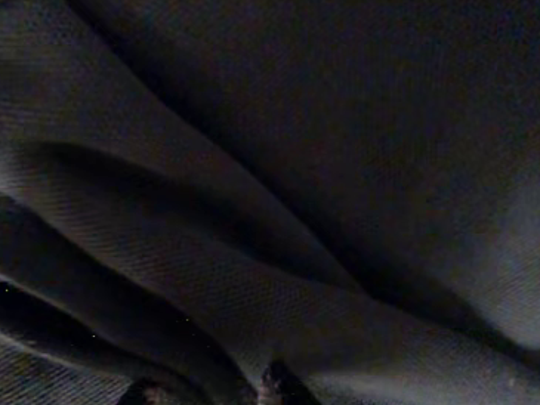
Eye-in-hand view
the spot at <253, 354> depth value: 86mm.
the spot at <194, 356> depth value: 85mm.
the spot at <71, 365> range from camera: 79mm.
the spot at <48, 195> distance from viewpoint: 72mm.
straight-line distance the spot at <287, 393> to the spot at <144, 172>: 44mm.
